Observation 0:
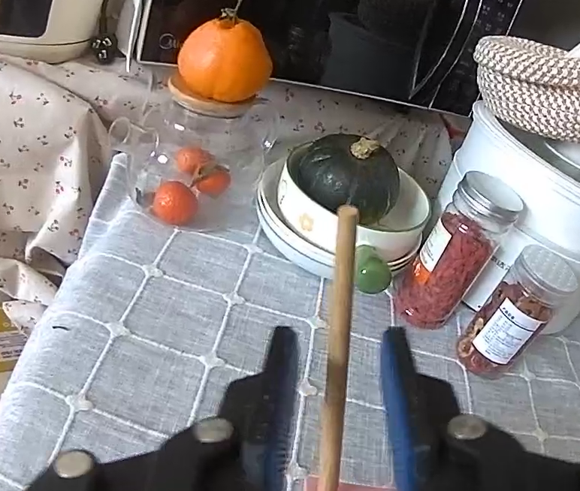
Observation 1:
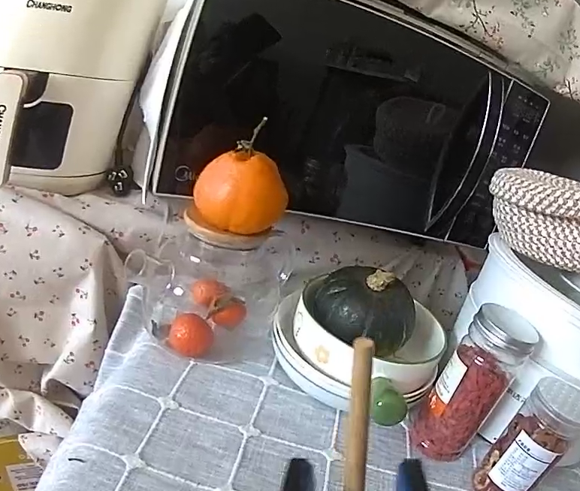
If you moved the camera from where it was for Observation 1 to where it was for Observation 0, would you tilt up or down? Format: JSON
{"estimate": "down"}

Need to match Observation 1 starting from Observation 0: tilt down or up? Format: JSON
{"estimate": "up"}

